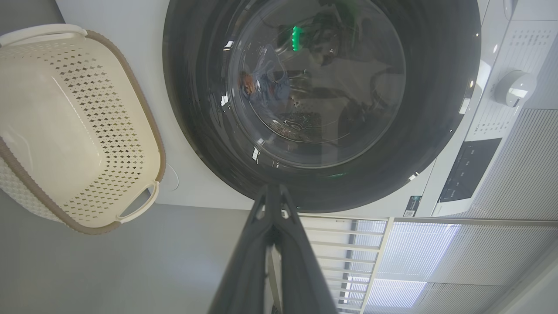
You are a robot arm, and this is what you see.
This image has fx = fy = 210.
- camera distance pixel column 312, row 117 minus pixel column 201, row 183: -10.9 cm.
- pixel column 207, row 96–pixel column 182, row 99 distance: 4.2 cm.
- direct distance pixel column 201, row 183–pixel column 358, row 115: 37.5 cm.
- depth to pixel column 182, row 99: 35.0 cm.
